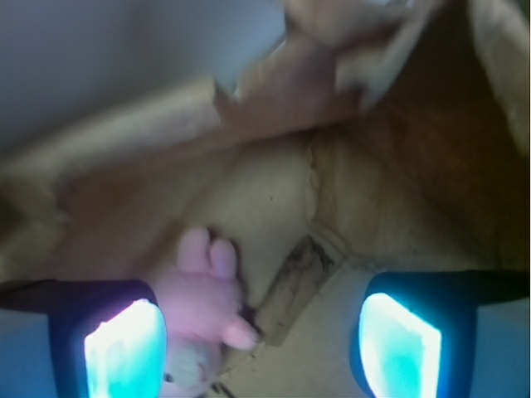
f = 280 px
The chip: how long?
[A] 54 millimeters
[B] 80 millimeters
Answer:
A
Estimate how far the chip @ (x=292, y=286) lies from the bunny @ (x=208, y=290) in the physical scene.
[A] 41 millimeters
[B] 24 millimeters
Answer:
A
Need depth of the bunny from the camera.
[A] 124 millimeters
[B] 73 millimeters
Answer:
A
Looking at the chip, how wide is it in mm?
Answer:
20 millimeters
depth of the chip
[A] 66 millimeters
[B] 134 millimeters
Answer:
B
